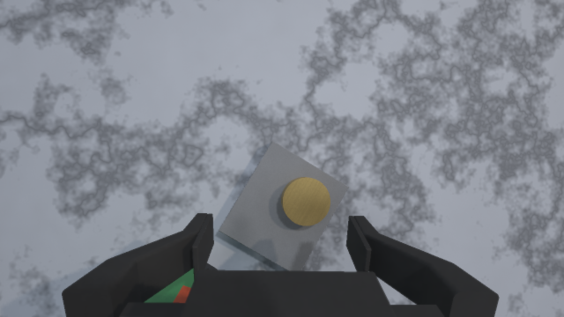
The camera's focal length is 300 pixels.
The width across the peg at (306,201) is 0.029 m.
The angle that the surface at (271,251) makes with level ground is 0 degrees.
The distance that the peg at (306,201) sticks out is 0.011 m.
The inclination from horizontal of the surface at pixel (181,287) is 90 degrees.
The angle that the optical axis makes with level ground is 85 degrees.
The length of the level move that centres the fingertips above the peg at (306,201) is 0.021 m.
